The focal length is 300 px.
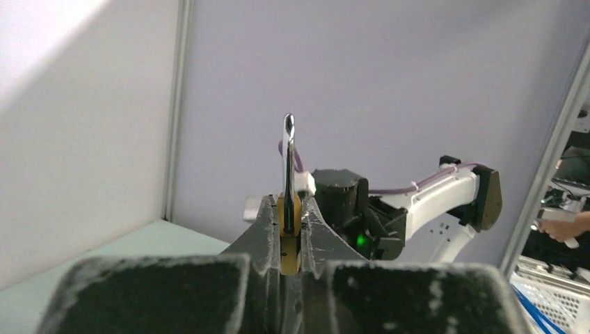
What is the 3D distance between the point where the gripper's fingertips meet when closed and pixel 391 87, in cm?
70.2

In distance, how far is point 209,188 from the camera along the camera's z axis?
1.003 meters

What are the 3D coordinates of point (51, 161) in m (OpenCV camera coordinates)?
(-0.541, -0.014, 0.651)

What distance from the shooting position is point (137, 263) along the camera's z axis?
0.034 m

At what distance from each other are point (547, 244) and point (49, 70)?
1673mm

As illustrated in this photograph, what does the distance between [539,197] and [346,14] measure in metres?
0.640

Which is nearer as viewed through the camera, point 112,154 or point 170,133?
point 112,154

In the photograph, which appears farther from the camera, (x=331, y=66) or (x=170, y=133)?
(x=170, y=133)

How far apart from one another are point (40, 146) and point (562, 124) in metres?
1.130

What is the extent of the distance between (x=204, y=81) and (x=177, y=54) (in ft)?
0.374

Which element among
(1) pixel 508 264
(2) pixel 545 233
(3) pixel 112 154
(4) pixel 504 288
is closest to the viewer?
(4) pixel 504 288

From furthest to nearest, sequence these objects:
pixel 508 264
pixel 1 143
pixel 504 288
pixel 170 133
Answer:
pixel 170 133, pixel 508 264, pixel 1 143, pixel 504 288

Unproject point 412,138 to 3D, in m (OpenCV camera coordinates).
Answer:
(0.298, -0.076, 0.774)

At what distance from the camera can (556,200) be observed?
0.845 metres

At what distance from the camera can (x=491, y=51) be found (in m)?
0.687

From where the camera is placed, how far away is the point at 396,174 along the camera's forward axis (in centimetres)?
80.2

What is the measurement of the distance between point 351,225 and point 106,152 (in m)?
0.709

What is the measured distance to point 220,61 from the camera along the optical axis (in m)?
0.907

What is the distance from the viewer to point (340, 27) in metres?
0.782

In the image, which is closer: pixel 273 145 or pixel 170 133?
pixel 273 145

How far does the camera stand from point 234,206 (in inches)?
38.65

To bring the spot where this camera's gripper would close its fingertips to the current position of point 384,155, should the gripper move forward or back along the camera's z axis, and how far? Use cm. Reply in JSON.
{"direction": "forward", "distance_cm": 65.4}

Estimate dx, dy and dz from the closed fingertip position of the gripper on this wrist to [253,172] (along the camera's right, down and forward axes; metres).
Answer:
(-0.135, -0.001, 0.790)

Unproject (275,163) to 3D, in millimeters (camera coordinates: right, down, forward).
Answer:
(-67, -10, 910)

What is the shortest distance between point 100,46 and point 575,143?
1232mm

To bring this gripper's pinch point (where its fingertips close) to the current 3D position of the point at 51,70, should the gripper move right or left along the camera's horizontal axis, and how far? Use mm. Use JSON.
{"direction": "left", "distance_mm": 506}

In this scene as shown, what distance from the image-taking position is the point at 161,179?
1002 mm
